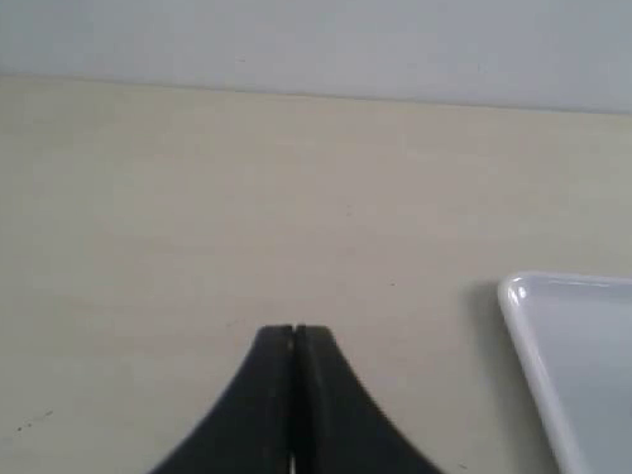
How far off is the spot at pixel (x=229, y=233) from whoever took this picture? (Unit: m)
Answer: 0.457
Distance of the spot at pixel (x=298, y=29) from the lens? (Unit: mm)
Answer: 638
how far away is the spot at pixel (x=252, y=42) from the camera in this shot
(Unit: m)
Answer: 0.644
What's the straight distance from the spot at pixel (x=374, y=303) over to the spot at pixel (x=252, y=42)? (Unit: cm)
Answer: 35.7
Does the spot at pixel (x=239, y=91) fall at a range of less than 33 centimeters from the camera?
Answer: No.
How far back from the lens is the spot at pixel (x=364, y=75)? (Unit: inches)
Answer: 26.5
